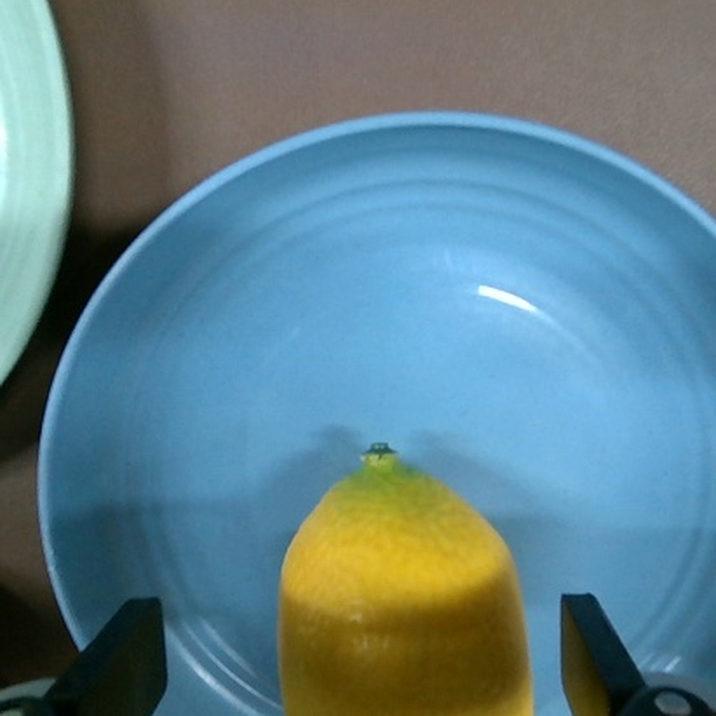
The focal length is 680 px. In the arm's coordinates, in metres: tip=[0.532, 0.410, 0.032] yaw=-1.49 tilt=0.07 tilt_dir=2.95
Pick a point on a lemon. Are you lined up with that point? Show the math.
Lemon: at (406, 675)
Going straight down, the gripper lands at: (364, 605)
Offset right in the image ≈ 0.010 m
Offset up in the image ≈ 0.001 m
Image right, in the arm's axes = (cos(yaw), sin(yaw)) = (cos(-1.49), sin(-1.49)) = (0.081, -0.997)
Image up, in the arm's axes = (-sin(yaw), cos(yaw)) = (0.997, 0.081)
Move = offset right × image right + offset up × image up = 0.010 × (0.081, -0.997) + 0.001 × (0.997, 0.081) = (0.002, -0.010) m
Goal = tip + move = (0.532, 0.410) + (0.002, -0.010) = (0.534, 0.400) m
Length of the move = √(0.002² + (-0.010)²) = 0.010 m
Lined up (within 0.02 m)? 0.010 < 0.02, so yes
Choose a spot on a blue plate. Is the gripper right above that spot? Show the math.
Blue plate: at (471, 291)
Going straight down, the gripper lands at: (364, 605)
Offset right in the image ≈ 0.028 m
Offset up in the image ≈ 0.073 m
Image right, in the arm's axes = (cos(yaw), sin(yaw)) = (cos(-1.49), sin(-1.49)) = (0.081, -0.997)
Image up, in the arm's axes = (-sin(yaw), cos(yaw)) = (0.997, 0.081)
Move = offset right × image right + offset up × image up = 0.028 × (0.081, -0.997) + 0.073 × (0.997, 0.081) = (0.075, -0.022) m
Goal = tip + move = (0.532, 0.410) + (0.075, -0.022) = (0.607, 0.388) m
Length of the move = √(0.075² + (-0.022)²) = 0.078 m
Lined up (within 0.02 m)? 0.078 ≥ 0.02, so no
